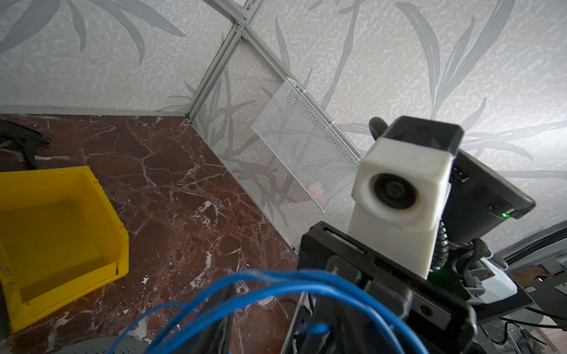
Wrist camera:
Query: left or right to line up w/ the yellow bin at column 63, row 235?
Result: Left.
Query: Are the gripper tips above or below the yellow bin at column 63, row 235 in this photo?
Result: Below.
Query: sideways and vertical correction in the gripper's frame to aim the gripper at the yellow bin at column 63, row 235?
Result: 35.5 cm to the left, then 13.9 cm down.
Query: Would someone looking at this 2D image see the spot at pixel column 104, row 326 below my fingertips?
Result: Yes.
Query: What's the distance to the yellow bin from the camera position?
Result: 32.5 cm.
